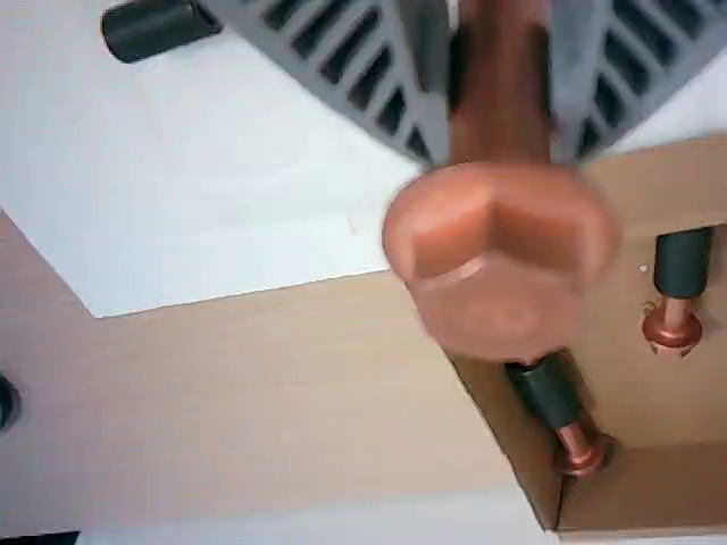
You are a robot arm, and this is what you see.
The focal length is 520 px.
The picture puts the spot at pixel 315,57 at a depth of 8.1 cm.
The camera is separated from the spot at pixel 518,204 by 7.8 cm.
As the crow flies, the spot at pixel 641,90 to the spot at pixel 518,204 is 2.6 cm.
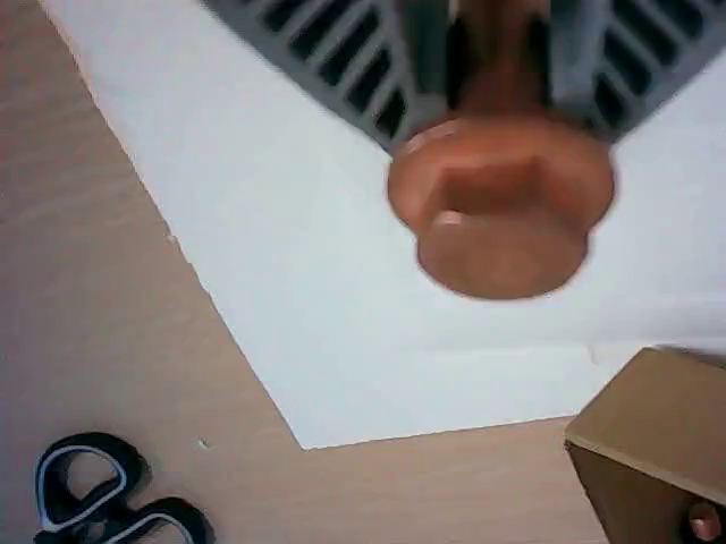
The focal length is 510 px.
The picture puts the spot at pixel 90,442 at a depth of 22.5 cm.
